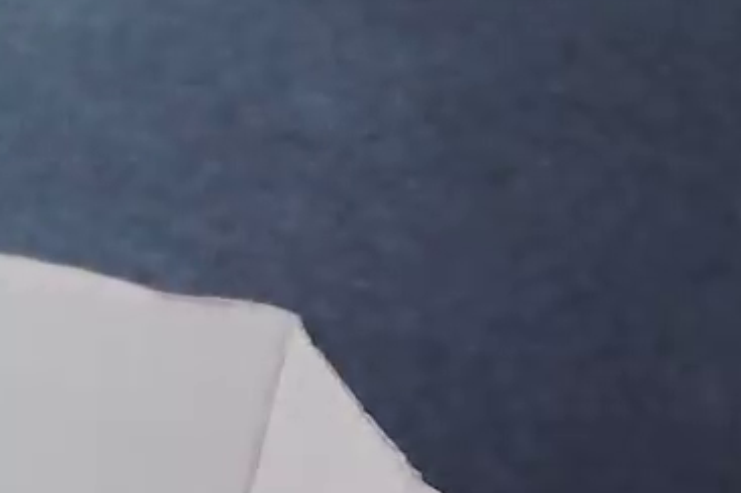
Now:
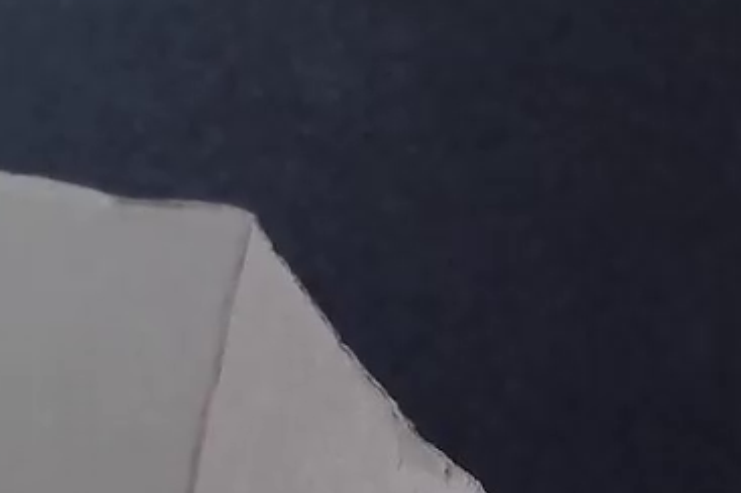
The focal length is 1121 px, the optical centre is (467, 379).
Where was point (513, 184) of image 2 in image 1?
[522, 221]
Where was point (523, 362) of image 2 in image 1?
[534, 411]
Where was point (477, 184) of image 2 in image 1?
[484, 221]
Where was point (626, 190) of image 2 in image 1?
[639, 227]
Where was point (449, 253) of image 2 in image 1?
[456, 295]
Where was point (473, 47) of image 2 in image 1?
[478, 74]
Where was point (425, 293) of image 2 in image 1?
[431, 338]
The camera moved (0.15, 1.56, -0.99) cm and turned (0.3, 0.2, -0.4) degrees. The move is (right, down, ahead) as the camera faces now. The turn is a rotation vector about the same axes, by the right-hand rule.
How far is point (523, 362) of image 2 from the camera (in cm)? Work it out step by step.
Same point in image 1: (534, 411)
Lens distortion: small
Without the rotation = (534, 411) rotated by (-0.3, -0.2, 0.4) degrees = (530, 417)
Disparity in y = 417 - 362 = 55 px
Pixels from centre = 417 - 379 = 38 px
Depth = (focal length · move down - pixels from centre · move ahead) / disparity = (1121 · 1.56 - 38 · (-0.99)) / 55 = (1748.76 - (-37.62)) / 55 = 1786.38 / 55 = 32.5 cm
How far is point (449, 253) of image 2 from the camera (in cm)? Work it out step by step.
Same point in image 1: (456, 295)
Lens distortion: small
Without the rotation = (456, 295) rotated by (-0.3, -0.2, 0.4) degrees = (453, 301)
Disparity in y = 301 - 253 = 48 px
Pixels from centre = 301 - 379 = -78 px
Depth = (focal length · move down - pixels from centre · move ahead) / disparity = (1121 · 1.56 - (-78) · (-0.99)) / 48 = (1748.76 - 77.22) / 48 = 1671.54 / 48 = 34.8 cm
